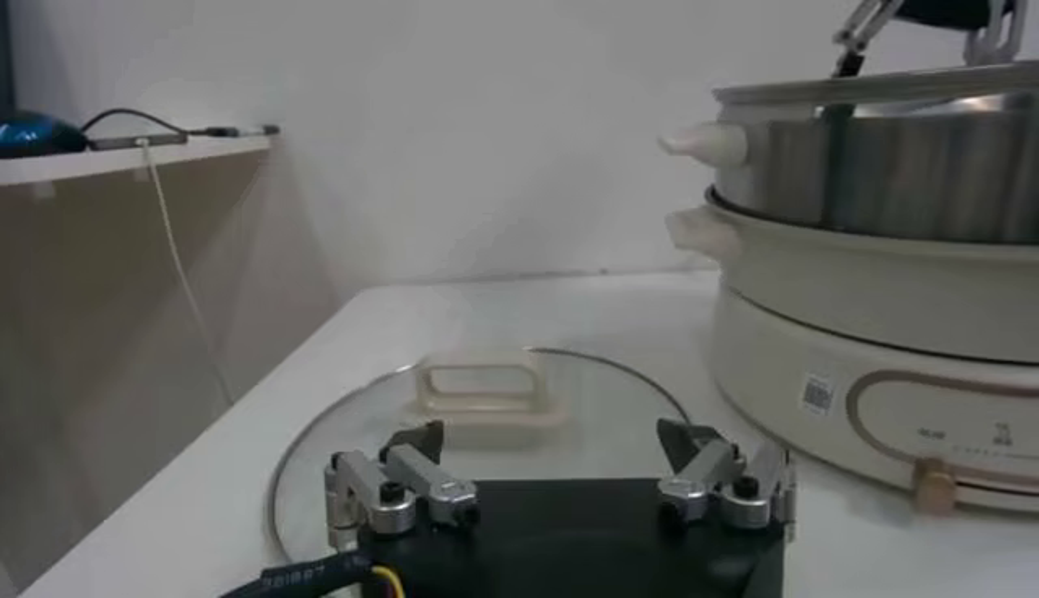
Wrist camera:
[request] I'm curious how wide the handle at pixel (702, 233) is. Use mm.
[reply] approximately 31 mm
[request] What's the distance to the handle at pixel (702, 233) from the camera position in mm?
[reply] approximately 361 mm
[request] Tell me how far it is between the handle at pixel (702, 233) and the lid at pixel (582, 434). Use mm.
[reply] approximately 163 mm
